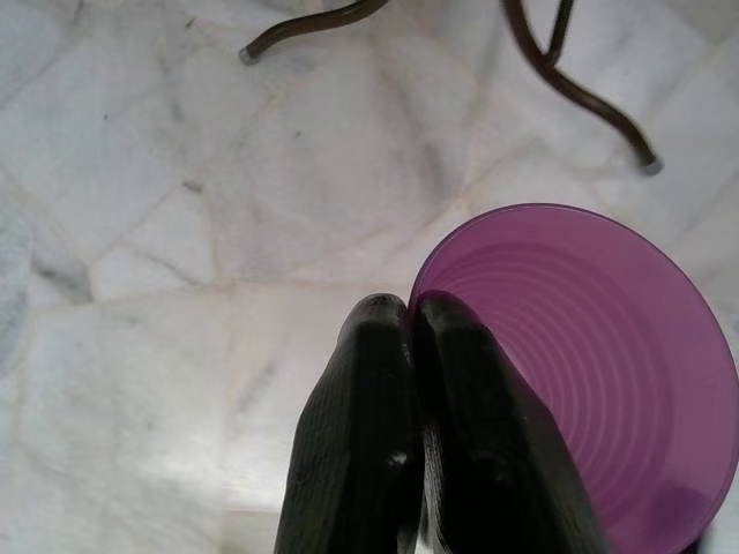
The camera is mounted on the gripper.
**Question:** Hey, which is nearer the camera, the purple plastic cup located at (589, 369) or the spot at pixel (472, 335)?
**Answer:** The spot at pixel (472, 335)

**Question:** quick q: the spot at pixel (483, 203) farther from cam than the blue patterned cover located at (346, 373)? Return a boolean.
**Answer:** I don't see any blue patterned cover in this image.

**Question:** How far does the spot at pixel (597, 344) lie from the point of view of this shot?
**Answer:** About 0.128 meters

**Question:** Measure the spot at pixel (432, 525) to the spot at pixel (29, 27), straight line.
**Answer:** About 1.070 meters

